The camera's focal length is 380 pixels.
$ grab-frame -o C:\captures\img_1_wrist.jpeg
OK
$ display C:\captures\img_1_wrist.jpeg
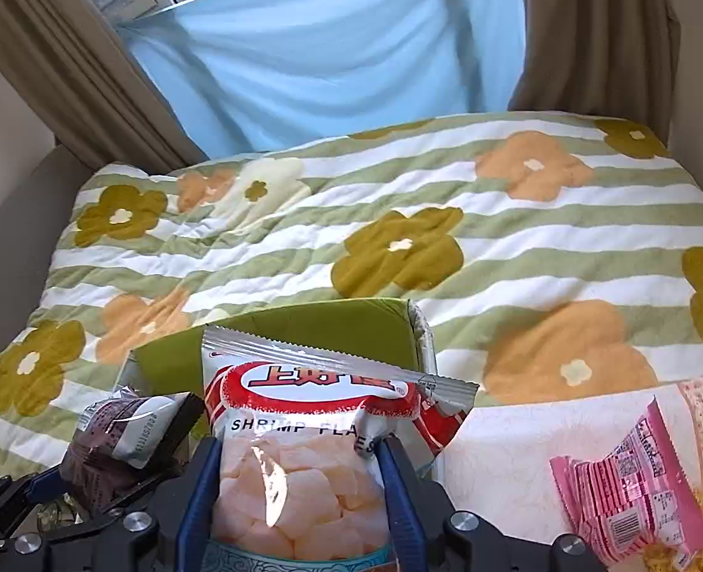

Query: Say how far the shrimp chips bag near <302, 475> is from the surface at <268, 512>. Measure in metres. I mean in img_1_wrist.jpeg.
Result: 0.013 m
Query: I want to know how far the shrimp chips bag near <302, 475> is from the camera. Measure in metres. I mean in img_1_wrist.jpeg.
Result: 0.089 m
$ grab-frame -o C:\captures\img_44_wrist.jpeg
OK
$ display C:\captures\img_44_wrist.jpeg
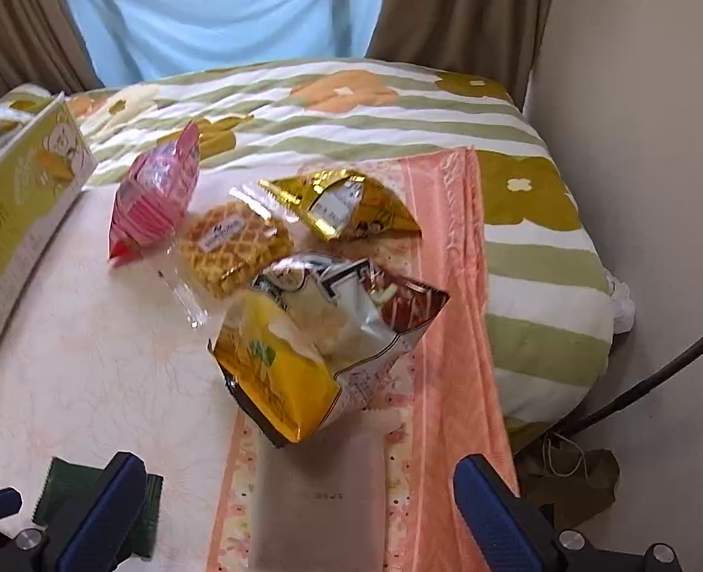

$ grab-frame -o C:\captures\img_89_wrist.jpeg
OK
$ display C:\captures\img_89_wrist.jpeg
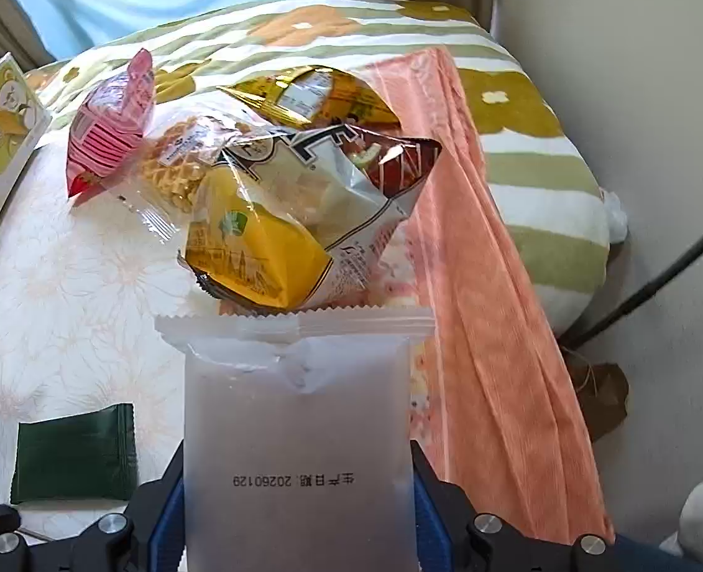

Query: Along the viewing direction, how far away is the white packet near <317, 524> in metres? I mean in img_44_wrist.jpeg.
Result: 0.152 m
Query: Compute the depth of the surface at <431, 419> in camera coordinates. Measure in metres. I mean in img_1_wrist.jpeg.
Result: 0.130 m
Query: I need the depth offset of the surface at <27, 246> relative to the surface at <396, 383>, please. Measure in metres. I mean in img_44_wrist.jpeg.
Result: 0.053 m
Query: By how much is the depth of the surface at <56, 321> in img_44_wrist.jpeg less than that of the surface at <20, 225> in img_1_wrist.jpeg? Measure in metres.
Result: 0.674 m
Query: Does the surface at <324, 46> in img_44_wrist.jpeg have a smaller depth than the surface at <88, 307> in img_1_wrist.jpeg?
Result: no
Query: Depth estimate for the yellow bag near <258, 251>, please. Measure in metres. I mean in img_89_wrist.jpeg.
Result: 0.131 m
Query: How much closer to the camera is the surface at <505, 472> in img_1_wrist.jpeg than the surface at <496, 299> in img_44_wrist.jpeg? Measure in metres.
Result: 0.240 m
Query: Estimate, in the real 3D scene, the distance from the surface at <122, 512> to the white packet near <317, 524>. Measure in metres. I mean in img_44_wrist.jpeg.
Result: 0.107 m
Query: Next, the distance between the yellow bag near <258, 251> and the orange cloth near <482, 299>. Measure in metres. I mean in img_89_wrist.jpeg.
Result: 0.088 m
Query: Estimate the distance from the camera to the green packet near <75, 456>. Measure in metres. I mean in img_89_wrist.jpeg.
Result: 0.148 m
